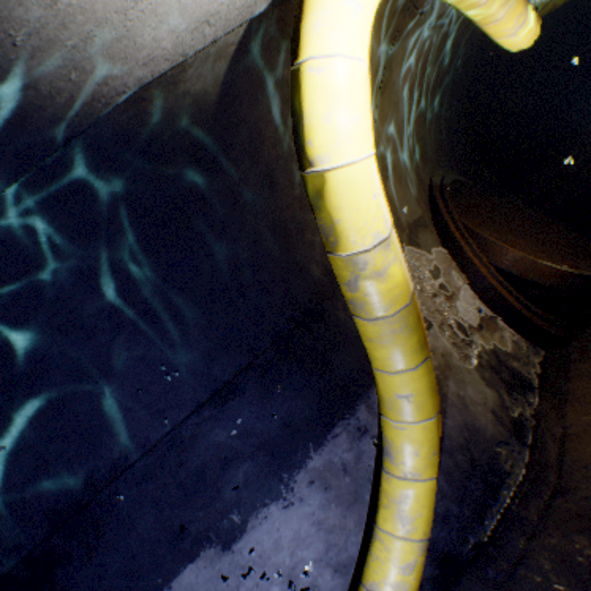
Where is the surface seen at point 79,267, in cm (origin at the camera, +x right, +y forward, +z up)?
(-149, 336, 18)

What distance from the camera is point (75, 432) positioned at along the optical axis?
375 centimetres

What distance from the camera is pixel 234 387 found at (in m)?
4.16

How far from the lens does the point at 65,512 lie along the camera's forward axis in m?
3.75

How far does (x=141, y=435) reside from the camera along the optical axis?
397cm

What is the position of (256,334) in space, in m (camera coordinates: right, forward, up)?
(-0.35, 4.26, -0.34)

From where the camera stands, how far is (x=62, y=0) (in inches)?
76.4

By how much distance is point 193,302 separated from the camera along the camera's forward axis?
13.0 feet

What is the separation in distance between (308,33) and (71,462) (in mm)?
3383

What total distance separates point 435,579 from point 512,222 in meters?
5.68

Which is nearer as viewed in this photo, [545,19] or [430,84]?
[430,84]

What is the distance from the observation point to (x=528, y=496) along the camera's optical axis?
15.6ft

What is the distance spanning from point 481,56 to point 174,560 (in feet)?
31.6

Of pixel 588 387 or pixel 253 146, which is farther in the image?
pixel 588 387

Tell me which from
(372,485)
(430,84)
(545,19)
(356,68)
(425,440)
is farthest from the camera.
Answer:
(545,19)

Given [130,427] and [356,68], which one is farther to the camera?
[130,427]

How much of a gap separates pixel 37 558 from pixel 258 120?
378 cm

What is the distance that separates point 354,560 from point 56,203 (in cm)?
359

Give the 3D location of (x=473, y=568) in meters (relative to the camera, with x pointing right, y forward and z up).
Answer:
(1.47, 4.25, -2.30)

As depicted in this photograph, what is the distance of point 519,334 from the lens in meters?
6.98

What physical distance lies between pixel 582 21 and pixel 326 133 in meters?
12.0

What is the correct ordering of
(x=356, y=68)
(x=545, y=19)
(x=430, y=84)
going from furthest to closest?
1. (x=545, y=19)
2. (x=430, y=84)
3. (x=356, y=68)

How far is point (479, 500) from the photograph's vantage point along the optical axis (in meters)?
4.61
